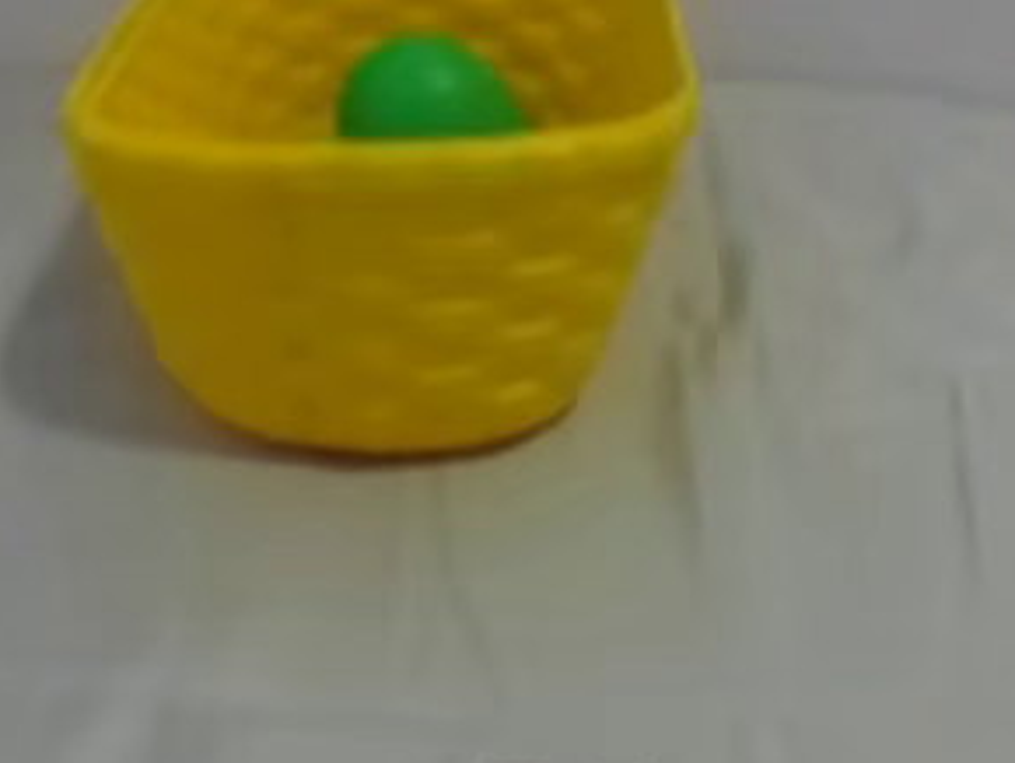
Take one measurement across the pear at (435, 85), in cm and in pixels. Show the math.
Actual size ≈ 6.3 cm
Edges: (344, 85), (505, 85)
Size in the image = 505 - 344 = 161 px
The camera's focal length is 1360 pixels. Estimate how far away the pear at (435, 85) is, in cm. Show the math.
Depth = focal length * actual size / size in the image = 1360 * 6.3 / 161 = 53.2 cm
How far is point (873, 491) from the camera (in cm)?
44.2
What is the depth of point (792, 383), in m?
0.483
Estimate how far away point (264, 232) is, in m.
0.368
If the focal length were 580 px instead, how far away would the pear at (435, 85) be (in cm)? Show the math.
Depth = focal length * actual size / size in the image = 580 * 6.3 / 161 = 22.7 cm
